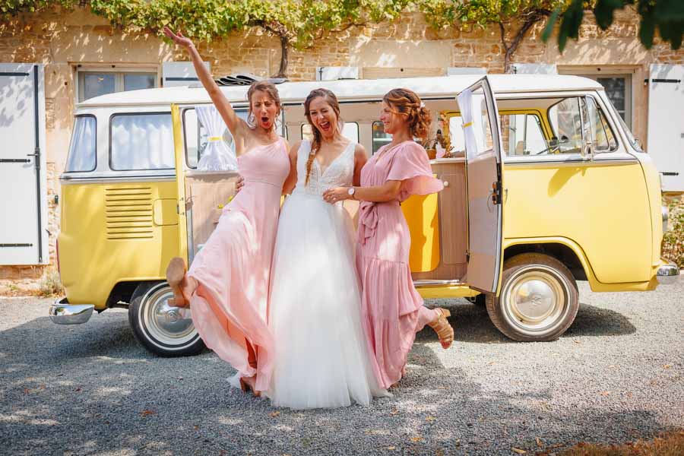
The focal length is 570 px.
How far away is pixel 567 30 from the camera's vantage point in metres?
1.61

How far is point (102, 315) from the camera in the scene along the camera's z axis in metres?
7.41

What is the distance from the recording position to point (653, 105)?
9000mm

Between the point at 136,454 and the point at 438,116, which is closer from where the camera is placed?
the point at 136,454

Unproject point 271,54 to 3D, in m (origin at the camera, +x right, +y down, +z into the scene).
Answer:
(-1.12, -2.77, 9.08)

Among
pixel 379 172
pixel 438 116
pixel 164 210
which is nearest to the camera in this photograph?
pixel 379 172

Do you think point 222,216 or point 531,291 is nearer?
point 222,216

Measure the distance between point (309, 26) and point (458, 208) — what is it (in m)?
4.96

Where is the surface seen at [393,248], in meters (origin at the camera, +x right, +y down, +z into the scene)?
(0.34, 0.14, 3.78)

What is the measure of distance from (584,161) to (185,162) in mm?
3529

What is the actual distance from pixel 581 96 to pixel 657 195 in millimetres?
1110

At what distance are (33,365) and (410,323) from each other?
11.0ft

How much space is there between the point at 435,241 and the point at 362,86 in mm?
1577

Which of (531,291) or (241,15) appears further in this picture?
(241,15)

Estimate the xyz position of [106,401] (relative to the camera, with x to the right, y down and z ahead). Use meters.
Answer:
(-1.59, 1.17, 3.85)

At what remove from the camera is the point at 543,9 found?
896 centimetres

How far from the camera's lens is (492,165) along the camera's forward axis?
450cm

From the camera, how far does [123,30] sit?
882 cm

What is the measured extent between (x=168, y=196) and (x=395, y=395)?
8.79 ft

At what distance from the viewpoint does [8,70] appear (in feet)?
27.4

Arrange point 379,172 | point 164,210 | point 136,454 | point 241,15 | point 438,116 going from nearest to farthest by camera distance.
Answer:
1. point 136,454
2. point 379,172
3. point 164,210
4. point 438,116
5. point 241,15

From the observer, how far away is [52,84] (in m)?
8.75

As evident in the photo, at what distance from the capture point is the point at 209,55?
29.6 feet
